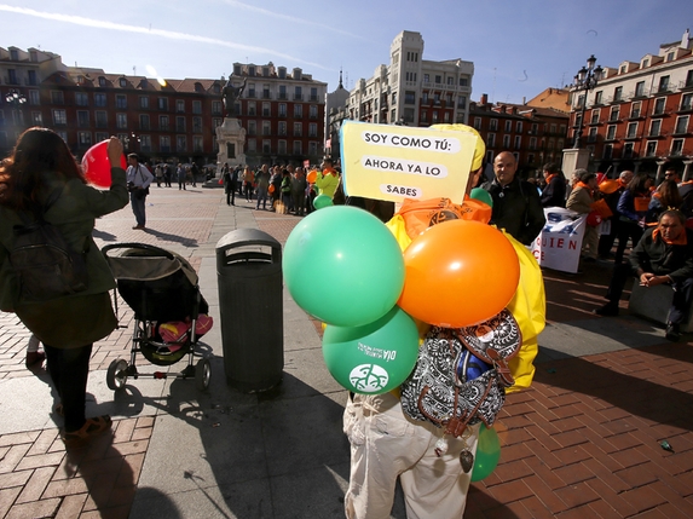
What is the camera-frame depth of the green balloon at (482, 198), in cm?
275.6
